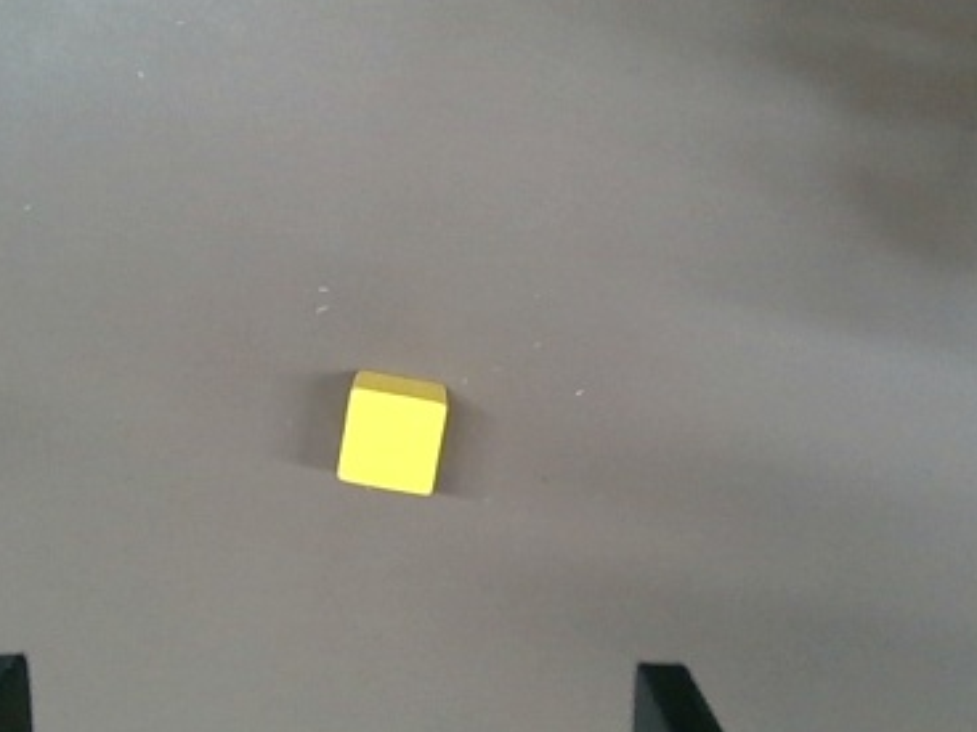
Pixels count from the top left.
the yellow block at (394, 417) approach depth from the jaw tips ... 0.354m
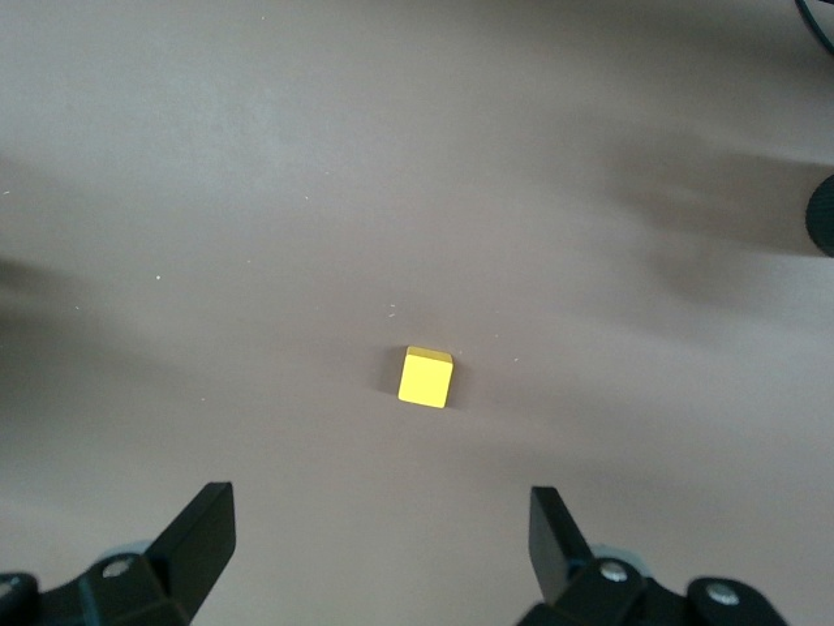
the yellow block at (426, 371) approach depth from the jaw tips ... 0.355m
